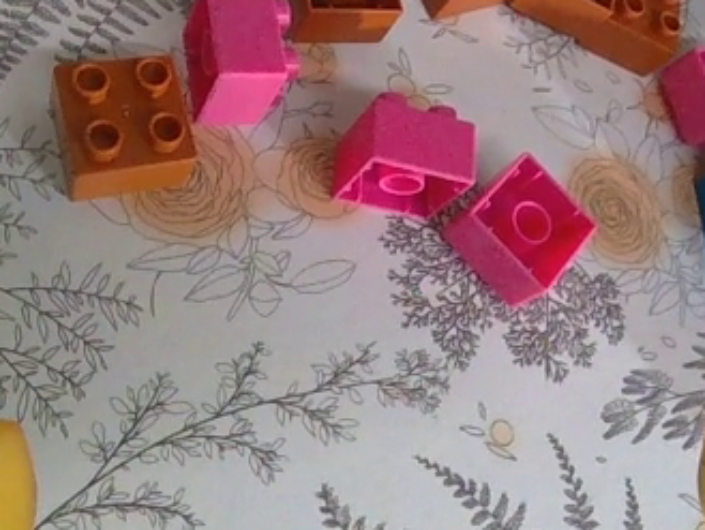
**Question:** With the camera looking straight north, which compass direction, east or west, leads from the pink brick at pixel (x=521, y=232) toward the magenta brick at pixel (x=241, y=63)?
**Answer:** West

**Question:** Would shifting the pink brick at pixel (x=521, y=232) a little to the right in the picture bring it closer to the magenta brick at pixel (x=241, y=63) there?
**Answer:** No

